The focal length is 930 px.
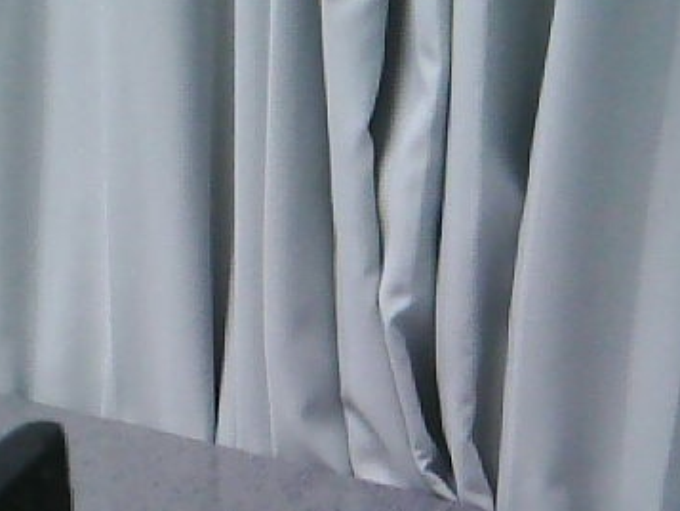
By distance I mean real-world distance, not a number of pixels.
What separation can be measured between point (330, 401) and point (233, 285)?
116mm

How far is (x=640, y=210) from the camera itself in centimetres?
59.0

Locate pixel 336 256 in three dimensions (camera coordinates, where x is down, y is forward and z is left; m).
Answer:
(0.001, 0.666, 0.003)

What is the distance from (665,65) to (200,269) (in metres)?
0.37

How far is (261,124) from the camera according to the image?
0.66m

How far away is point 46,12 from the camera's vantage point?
2.611 ft

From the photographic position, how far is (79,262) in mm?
800

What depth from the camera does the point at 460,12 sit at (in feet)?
1.91

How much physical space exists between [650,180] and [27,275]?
0.53 metres

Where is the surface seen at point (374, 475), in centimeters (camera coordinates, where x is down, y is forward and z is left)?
(15.9, 68.2, -2.5)

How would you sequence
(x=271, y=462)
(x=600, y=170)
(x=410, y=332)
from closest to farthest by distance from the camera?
(x=600, y=170), (x=410, y=332), (x=271, y=462)

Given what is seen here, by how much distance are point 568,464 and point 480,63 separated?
27.0 cm

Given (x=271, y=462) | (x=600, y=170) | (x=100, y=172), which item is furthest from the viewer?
(x=100, y=172)

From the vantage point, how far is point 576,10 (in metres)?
0.56

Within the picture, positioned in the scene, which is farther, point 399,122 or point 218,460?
point 218,460

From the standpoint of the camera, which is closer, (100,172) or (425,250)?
(425,250)

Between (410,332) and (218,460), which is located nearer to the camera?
(410,332)

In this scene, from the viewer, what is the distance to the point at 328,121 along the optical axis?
63.5 cm

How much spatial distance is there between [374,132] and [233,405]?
0.25m

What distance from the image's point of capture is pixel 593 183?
580 millimetres

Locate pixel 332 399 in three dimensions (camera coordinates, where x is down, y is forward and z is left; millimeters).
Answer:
(107, 697, 5)

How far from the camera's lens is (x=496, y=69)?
58.2 centimetres

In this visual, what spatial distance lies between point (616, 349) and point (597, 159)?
0.13m
